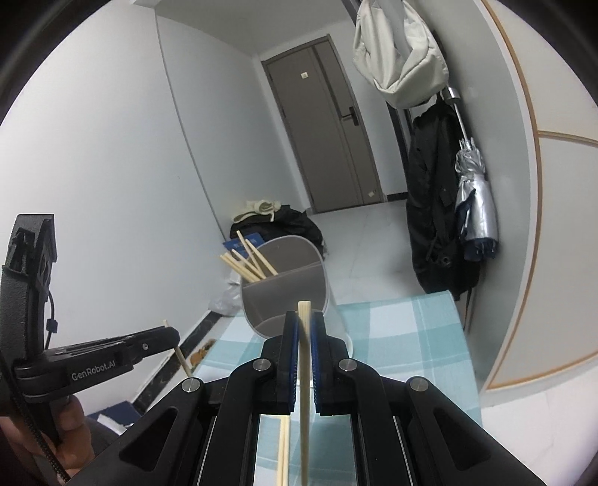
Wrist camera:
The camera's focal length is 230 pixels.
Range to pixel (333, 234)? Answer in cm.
196 centimetres

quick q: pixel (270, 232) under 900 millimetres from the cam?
No

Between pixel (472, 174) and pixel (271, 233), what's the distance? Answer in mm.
1160 millimetres

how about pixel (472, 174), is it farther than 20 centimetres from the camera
Yes

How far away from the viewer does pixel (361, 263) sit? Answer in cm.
140 centimetres

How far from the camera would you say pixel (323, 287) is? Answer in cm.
26 centimetres

